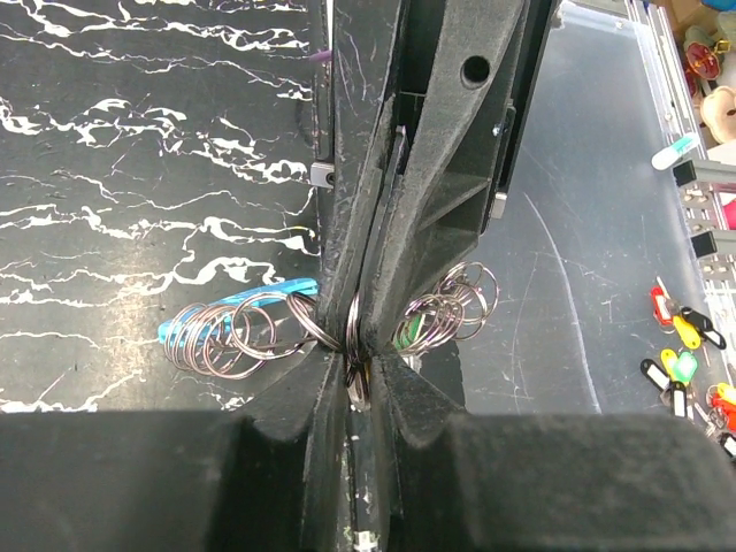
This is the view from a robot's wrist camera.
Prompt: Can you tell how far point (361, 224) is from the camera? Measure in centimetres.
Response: Roughly 11.7 cm.

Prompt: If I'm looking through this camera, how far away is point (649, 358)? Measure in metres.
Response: Close to 0.538 m.

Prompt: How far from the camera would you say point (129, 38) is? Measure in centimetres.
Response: The camera is 43.7 cm from point (129, 38).

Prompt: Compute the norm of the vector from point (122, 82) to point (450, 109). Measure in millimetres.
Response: My estimate is 417 mm.

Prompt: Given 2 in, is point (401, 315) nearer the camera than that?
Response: No

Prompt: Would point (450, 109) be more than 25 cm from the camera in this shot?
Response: No

